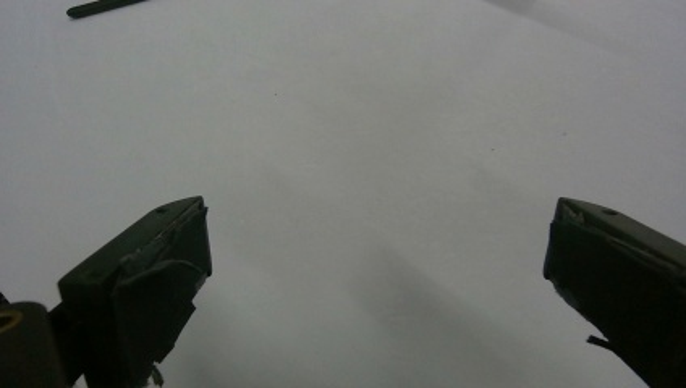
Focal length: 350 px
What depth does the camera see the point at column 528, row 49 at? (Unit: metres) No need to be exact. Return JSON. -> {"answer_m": 0.20}
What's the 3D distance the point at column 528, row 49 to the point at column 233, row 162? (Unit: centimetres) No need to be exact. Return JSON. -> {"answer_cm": 17}
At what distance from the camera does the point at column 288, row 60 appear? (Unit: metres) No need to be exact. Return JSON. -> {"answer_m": 0.20}
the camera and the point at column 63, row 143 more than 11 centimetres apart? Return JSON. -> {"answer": true}
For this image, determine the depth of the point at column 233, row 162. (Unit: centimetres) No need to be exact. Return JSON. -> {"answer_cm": 18}
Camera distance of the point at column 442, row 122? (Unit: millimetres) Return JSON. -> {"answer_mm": 180}
